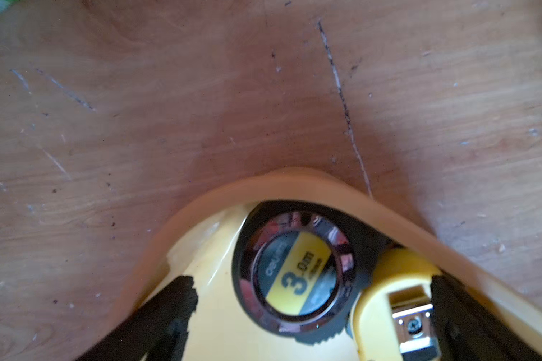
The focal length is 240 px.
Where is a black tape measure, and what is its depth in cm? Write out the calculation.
Pixel: (308, 253)
Endpoints: (238, 238), (356, 297)
Size in the image = √((356 - 238)² + (297 - 238)²) = 132 px
Actual size ≈ 5.7 cm
Depth = focal length × actual size / size in the image = 240 × 5.7 / 132 = 10.4 cm
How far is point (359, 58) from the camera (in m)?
0.125
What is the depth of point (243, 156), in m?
0.133
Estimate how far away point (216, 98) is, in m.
0.129
